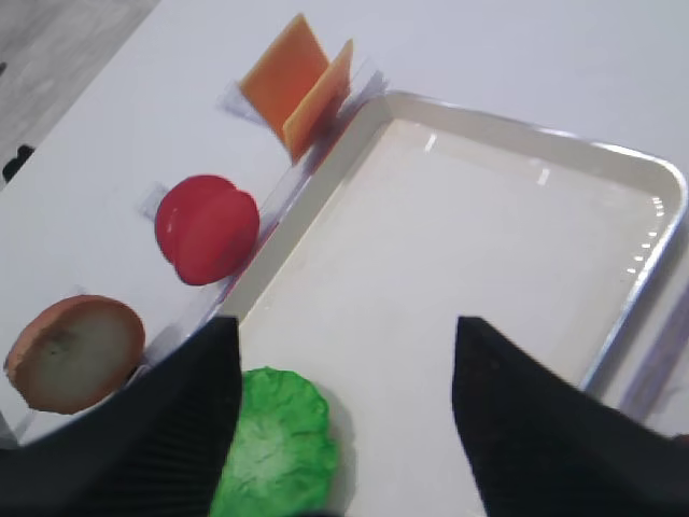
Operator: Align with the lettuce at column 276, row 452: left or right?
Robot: Left.
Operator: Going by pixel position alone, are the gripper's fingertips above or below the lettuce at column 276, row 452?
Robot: Above.
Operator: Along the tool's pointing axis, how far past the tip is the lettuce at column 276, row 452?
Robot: About 0.164 m.
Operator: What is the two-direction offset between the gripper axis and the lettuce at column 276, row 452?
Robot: 0.045 m to the left, 0.186 m down.
